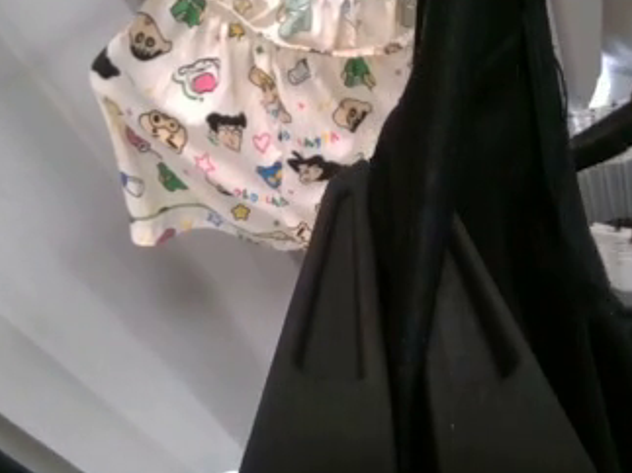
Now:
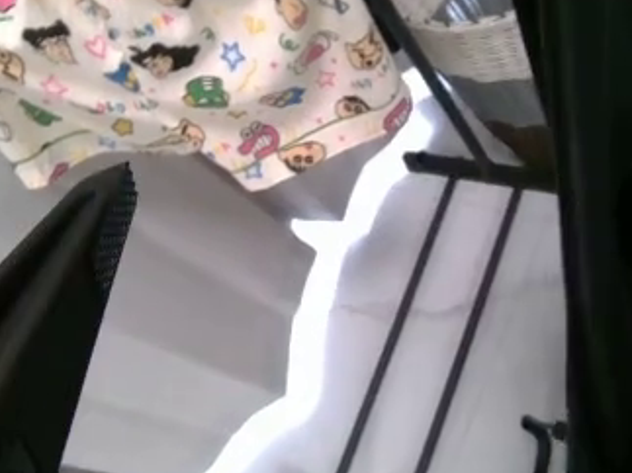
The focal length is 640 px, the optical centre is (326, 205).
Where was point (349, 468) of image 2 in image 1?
out of view
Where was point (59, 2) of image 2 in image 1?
[248, 98]
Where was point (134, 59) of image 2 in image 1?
[290, 162]
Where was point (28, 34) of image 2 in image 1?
[212, 117]
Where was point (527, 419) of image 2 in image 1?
out of view
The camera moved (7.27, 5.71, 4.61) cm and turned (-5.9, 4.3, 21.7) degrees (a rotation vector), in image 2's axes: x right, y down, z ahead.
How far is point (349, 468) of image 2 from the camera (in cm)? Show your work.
Same point in image 1: out of view, so can't triangulate
Depth by eye: about 120.4 cm
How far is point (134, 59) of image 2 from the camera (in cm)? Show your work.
Same point in image 1: (290, 162)
Lens distortion: small
Corrected for the turn = (290, 162) rotated by (5.9, -4.3, -21.7) degrees = (216, 122)
Shift in x = 216 - 134 = 82 px
Pixels from centre = 216 - 326 = -110 px
Depth = (focal length * move right - pixels from centre * move ahead) / shift = (640 * 7.27 - (-110) * 4.61) / 82 = (4652.8 - (-507.1)) / 82 = 5159.9 / 82 = 62.9 cm
